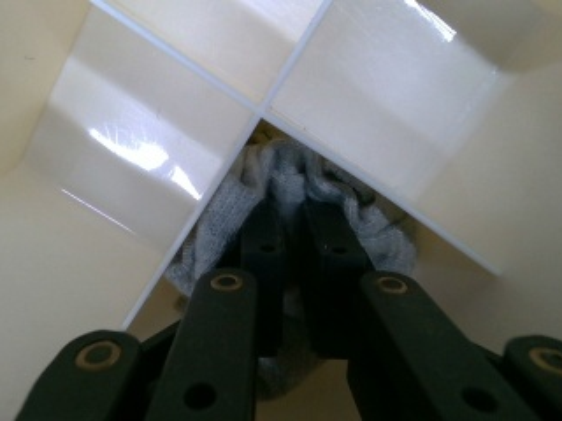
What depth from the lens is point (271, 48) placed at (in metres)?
0.109

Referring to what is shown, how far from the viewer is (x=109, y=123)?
0.115 m

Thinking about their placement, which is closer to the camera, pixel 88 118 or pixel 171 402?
pixel 171 402

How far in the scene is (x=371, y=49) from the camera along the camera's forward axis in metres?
0.111

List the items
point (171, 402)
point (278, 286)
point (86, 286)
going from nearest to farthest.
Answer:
point (171, 402) < point (278, 286) < point (86, 286)

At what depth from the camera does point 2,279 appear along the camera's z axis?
8.5cm

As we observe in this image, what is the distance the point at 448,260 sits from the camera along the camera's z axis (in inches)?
3.82

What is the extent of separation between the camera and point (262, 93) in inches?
4.43

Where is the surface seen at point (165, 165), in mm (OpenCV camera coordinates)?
(-37, -14, 119)

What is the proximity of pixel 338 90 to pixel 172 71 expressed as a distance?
0.049 meters

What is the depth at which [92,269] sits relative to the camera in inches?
4.17

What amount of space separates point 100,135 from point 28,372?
0.071 meters

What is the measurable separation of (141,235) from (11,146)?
47mm

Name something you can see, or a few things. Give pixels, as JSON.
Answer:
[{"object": "grey knitted cloth", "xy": [223, 232]}, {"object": "white dividers", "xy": [262, 111]}]

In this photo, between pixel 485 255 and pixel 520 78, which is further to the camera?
pixel 520 78

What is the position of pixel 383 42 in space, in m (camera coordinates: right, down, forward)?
(0.029, -0.048, 0.111)

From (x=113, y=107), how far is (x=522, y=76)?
118 millimetres

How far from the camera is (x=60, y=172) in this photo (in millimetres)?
118
